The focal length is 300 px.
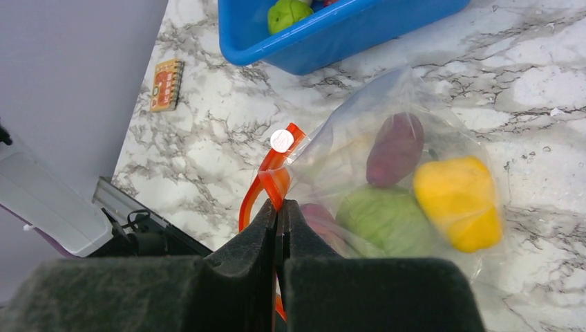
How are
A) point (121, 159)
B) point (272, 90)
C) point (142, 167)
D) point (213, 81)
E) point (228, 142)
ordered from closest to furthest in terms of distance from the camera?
point (272, 90), point (228, 142), point (213, 81), point (142, 167), point (121, 159)

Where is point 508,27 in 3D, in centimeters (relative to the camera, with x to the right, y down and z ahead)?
(23.0, -15.2, 31.9)

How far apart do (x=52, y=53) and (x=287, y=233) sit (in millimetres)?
700

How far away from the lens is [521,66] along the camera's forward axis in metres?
0.31

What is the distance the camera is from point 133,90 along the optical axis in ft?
2.31

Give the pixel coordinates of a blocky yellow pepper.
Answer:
(456,200)

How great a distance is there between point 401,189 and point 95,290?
0.29 m

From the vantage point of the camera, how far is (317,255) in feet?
0.26

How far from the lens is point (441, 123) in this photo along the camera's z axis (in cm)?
33.0

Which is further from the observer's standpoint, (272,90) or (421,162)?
(272,90)

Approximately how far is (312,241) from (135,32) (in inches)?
29.96

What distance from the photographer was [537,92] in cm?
29.7

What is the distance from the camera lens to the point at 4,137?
0.28 m

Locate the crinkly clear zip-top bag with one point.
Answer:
[345,131]

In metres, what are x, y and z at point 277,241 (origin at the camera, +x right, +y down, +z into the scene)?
(-0.006, 0.024, 0.098)

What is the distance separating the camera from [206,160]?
530 mm

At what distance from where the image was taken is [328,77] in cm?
42.5

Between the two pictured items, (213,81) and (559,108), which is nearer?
(559,108)

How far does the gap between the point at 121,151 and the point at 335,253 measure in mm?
725
